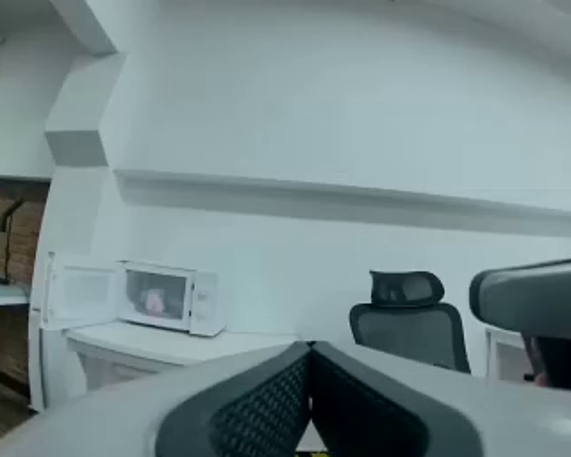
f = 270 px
the depth at pixel (311, 243), in metres?
~1.45 m

Along the viewing direction, how far away is the microwave at (170, 295), in metres?
~1.13 m

What's the depth to pixel (336, 172), in metres?
~1.34 m

distance camera pixel (175, 307)
Give it in metres.
~1.12 m

Quick one: depth of pixel (259, 113), in metres?
~1.41 m

Estimate the real-world distance between the microwave at (170, 295) and pixel (336, 172). Give it in metres.
~0.98 m

I want to know how far pixel (129, 59) is from pixel (213, 332). Give it in metres.
~1.55 m

